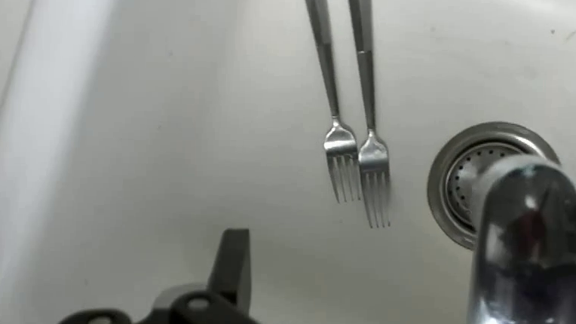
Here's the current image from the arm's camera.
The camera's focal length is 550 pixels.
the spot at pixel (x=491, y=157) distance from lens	19 inches
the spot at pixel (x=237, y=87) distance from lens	19 inches
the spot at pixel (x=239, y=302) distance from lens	5 inches
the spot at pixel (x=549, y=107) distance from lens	18 inches
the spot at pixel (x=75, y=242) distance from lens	15 inches
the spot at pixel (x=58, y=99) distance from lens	13 inches
